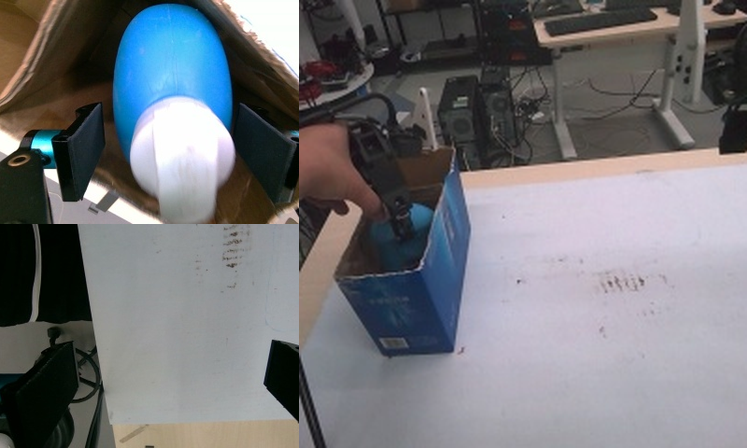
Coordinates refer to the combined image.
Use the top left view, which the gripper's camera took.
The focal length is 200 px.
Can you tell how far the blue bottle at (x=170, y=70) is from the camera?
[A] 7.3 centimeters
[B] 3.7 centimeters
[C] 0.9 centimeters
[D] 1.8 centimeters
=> A
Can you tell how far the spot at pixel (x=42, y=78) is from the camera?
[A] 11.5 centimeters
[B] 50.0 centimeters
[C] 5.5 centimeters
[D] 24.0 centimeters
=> A
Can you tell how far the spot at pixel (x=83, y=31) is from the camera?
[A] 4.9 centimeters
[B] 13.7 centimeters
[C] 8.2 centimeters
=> B
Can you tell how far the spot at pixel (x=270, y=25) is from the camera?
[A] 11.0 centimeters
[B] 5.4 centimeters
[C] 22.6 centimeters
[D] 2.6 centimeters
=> C
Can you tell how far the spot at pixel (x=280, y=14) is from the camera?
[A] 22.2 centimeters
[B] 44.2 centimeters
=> A
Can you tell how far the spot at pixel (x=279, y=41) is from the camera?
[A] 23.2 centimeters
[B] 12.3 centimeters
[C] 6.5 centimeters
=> A
